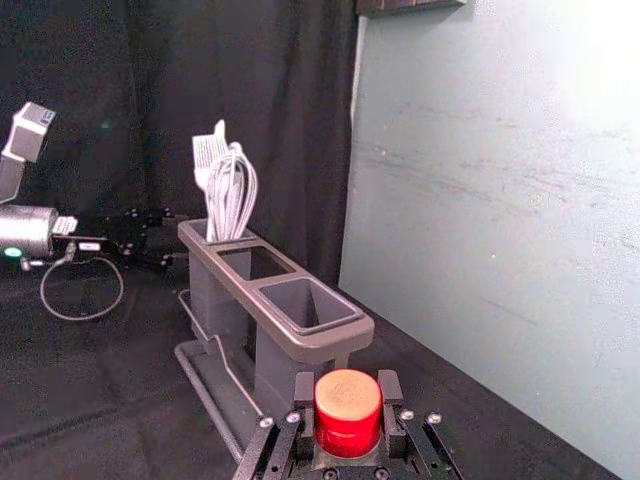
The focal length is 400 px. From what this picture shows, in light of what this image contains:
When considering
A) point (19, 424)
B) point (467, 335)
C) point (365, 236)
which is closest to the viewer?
point (19, 424)

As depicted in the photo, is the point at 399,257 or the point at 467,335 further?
the point at 399,257

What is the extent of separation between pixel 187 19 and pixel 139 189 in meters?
0.377

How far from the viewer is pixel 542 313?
2.230ft

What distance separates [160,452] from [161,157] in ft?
2.308

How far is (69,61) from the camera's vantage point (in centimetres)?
73.1

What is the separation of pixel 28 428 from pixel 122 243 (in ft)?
0.666

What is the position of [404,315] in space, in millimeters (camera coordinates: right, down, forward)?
(203, 178, 939)

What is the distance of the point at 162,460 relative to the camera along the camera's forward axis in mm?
327

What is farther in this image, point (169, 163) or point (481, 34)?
point (169, 163)

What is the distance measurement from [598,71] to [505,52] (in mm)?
153

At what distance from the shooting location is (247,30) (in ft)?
2.821

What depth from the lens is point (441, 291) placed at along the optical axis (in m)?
0.843

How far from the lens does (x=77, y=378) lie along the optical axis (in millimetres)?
407

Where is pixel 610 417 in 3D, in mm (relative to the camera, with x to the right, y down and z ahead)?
(460, 279, 617)

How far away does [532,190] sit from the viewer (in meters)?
0.665

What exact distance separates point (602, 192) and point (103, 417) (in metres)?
0.705

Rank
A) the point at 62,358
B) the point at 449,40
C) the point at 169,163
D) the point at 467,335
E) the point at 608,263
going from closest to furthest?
the point at 62,358 → the point at 608,263 → the point at 449,40 → the point at 467,335 → the point at 169,163

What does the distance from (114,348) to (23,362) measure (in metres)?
0.089

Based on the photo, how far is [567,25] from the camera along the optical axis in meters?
0.589

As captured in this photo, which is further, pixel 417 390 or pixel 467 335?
pixel 467 335

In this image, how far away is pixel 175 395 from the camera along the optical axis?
0.395 m

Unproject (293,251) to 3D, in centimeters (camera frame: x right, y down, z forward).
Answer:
(-7.2, 2.9, 109.6)
